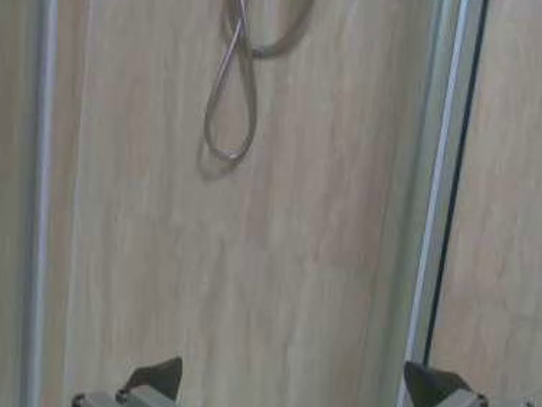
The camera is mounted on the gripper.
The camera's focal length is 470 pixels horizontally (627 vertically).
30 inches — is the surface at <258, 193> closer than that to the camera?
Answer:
No
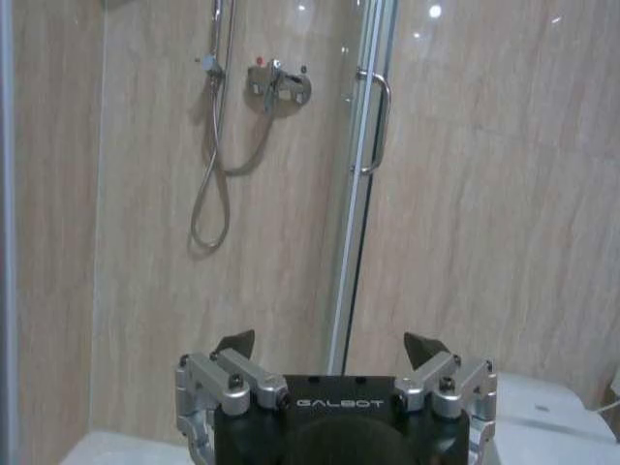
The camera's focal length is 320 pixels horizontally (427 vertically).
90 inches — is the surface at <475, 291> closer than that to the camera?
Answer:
Yes
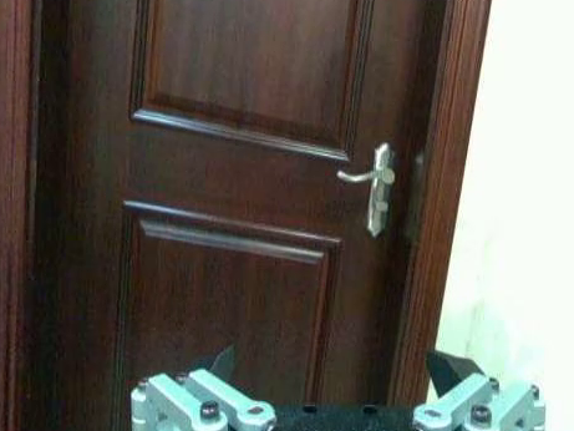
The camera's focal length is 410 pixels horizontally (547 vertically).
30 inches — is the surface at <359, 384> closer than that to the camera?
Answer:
No
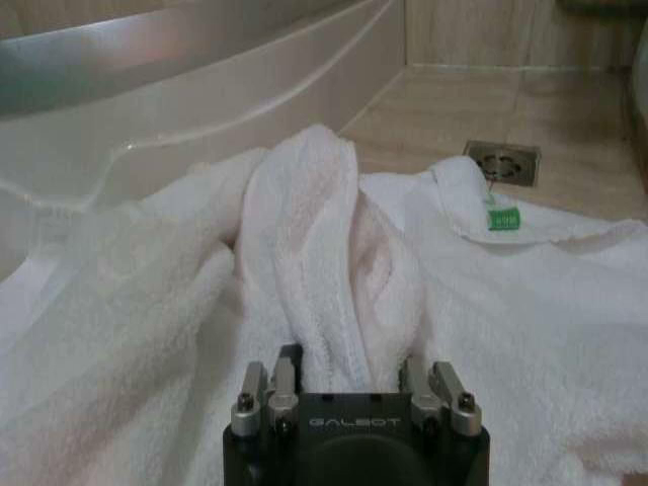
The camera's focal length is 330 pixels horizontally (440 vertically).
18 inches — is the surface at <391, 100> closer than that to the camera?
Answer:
No
